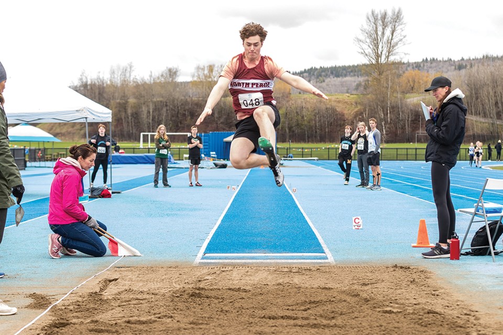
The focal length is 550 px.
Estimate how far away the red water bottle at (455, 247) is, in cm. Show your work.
Endpoints: (454, 231), (454, 260)
Real size: about 34.0 cm
Size in the image = 260 - 231 = 29 px
Depth = focal length * real size / size in the image = 550 * 34.0 / 29 = 644.8 cm
